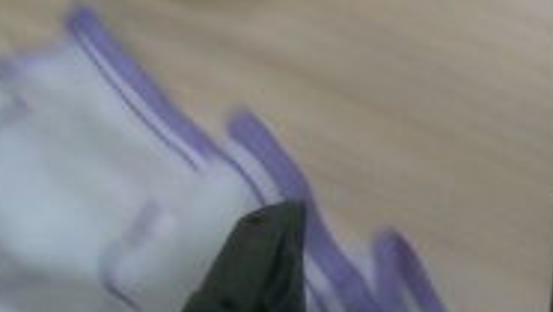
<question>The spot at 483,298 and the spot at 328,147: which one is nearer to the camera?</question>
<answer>The spot at 483,298, by the look of it.</answer>
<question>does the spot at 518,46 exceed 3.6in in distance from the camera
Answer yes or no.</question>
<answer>Yes.</answer>
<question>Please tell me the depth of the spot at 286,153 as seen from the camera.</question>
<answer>Close to 8.1in.</answer>
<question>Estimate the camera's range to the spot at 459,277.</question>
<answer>Around 6.9in.</answer>
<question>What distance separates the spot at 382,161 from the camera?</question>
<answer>The depth is 7.8in.</answer>
